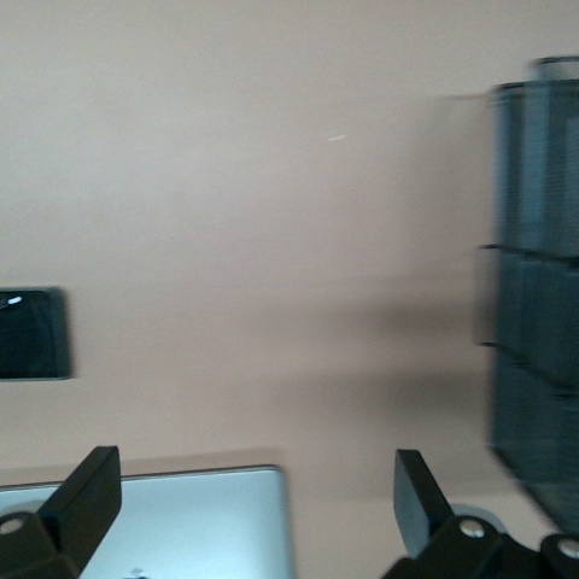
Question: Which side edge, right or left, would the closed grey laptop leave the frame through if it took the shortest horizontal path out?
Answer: left

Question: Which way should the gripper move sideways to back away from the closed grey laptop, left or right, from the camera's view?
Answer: right

